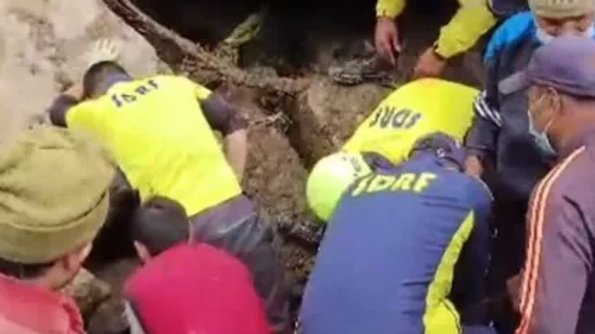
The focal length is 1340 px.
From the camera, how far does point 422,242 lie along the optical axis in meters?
3.51

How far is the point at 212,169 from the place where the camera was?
408 centimetres

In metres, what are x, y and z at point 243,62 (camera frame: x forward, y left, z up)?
(5.91, 0.24, 0.46)

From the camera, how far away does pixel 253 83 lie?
17.7ft

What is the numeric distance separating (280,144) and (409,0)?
0.80m

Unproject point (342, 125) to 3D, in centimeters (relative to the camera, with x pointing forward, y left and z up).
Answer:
(507, -17, 16)

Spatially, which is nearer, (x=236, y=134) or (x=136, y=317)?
(x=136, y=317)

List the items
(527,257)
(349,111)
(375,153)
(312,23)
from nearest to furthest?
(527,257) < (375,153) < (349,111) < (312,23)

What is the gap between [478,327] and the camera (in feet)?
12.4

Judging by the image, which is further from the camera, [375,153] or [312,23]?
[312,23]

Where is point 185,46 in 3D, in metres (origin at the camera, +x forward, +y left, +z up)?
(5.33, 0.45, 0.48)

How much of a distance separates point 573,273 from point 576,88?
45 centimetres

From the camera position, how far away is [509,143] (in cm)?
403

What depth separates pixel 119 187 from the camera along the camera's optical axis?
14.9 feet

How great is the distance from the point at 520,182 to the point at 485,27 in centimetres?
76

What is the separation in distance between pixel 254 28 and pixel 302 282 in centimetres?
166

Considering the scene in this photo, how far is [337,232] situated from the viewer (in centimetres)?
362

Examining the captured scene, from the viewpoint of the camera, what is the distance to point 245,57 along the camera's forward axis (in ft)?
19.5

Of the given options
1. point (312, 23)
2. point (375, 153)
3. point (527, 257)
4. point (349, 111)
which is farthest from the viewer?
point (312, 23)

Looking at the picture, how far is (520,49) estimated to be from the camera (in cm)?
406

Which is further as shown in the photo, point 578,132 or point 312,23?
point 312,23

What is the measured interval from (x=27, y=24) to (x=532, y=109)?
7.50 ft

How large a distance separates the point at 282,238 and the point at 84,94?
882 millimetres
